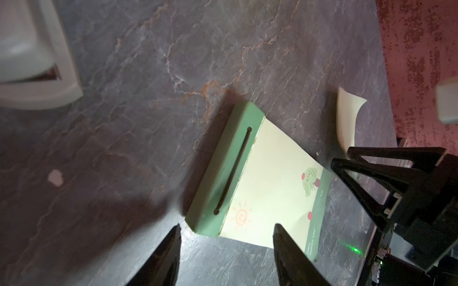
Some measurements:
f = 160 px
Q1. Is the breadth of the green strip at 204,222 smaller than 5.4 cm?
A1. Yes

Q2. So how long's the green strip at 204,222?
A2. 9 cm

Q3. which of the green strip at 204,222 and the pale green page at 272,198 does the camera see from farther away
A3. The pale green page

